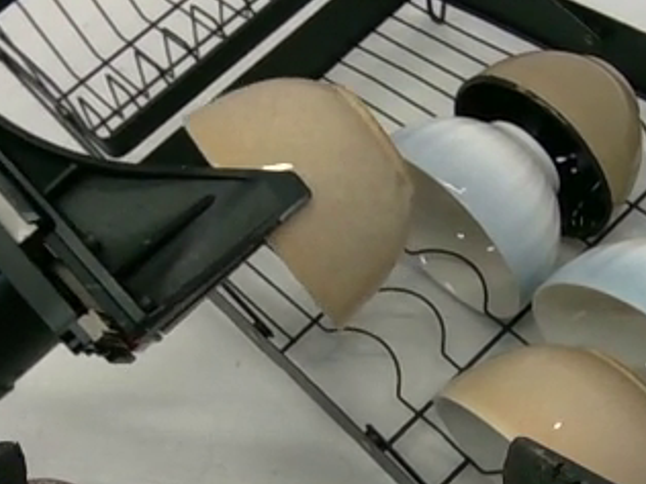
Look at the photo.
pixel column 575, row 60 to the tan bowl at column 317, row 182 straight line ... 8.0 inches
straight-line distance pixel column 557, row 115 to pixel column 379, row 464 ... 8.1 inches
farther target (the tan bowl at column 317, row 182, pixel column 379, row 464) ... pixel column 379, row 464
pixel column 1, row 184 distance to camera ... 10.5 inches
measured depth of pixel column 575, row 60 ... 17.4 inches
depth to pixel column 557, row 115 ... 16.3 inches
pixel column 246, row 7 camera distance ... 26.3 inches
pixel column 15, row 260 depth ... 10.3 inches
